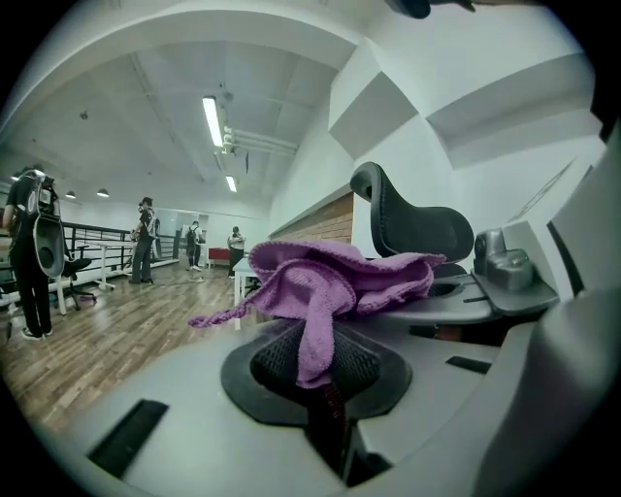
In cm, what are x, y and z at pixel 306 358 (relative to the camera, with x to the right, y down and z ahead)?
(-0.3, 7.0, 8.0)

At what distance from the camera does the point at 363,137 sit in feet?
1.849

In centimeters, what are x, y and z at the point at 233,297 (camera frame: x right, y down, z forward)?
(-142.2, 89.5, 241.0)

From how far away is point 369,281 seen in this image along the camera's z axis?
0.342 feet

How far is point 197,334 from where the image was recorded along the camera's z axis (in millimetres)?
1234

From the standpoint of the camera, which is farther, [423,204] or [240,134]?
[240,134]

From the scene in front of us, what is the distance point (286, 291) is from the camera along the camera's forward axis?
3.97 inches

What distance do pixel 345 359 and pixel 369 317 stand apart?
1.55 inches

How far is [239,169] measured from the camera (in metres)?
3.018

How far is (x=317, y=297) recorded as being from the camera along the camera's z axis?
9.5cm

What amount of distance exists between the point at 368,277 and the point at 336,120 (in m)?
0.805

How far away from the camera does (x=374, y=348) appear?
6.1 centimetres

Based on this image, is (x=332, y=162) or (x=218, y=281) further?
(x=218, y=281)

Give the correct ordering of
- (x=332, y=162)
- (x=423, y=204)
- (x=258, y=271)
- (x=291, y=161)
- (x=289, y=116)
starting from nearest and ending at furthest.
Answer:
(x=258, y=271) → (x=423, y=204) → (x=332, y=162) → (x=289, y=116) → (x=291, y=161)

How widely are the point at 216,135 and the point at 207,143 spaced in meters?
0.853

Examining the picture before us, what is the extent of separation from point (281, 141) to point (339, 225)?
211.0 cm

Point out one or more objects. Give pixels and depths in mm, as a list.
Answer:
- purple cloth (330,277): 101 mm

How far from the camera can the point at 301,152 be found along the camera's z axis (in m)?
2.002
